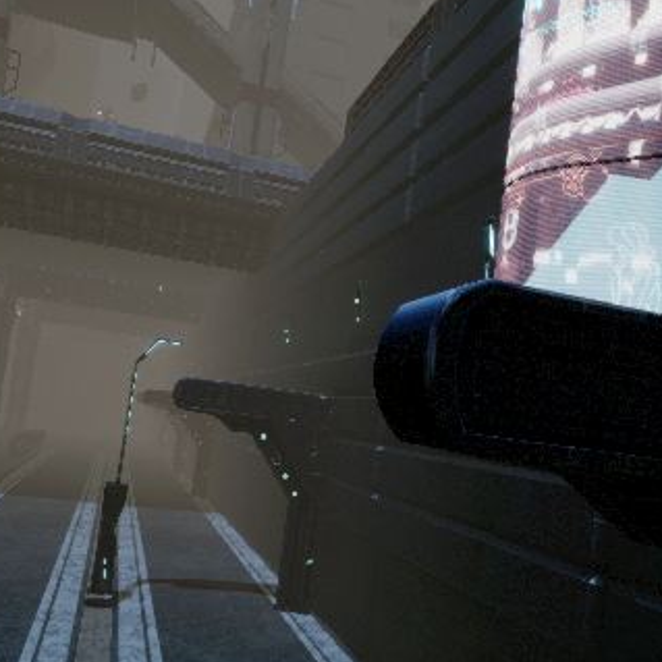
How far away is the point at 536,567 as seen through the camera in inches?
293

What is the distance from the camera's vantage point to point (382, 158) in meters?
14.9

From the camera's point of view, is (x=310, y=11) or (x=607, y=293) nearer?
(x=607, y=293)

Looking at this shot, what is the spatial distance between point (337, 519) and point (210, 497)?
19.2 meters

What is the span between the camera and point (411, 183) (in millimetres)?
13384

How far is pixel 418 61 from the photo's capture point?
45.5 feet

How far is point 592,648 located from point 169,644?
7833 millimetres

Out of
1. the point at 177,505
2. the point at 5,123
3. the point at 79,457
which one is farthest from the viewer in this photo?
the point at 79,457

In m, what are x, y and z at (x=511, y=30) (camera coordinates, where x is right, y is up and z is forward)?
(2.64, 4.41, 10.33)

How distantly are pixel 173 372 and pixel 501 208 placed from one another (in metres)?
59.5

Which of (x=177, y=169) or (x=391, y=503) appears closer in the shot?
(x=391, y=503)

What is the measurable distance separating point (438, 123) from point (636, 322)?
9.99 metres

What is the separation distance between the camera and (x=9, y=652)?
1010 centimetres

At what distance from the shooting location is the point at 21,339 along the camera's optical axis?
5478 centimetres

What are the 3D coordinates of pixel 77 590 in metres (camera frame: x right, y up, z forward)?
(-5.61, -5.75, 14.03)

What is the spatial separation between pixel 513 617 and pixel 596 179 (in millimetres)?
5262

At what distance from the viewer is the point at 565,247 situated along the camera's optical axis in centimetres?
843

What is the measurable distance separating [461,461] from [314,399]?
599cm

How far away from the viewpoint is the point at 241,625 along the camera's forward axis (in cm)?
1310

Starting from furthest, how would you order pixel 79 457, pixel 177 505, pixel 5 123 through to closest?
1. pixel 79 457
2. pixel 177 505
3. pixel 5 123

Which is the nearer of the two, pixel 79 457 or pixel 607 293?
pixel 607 293

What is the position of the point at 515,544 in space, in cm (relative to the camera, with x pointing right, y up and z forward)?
(225, -264, 808)

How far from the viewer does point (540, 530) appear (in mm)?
7506
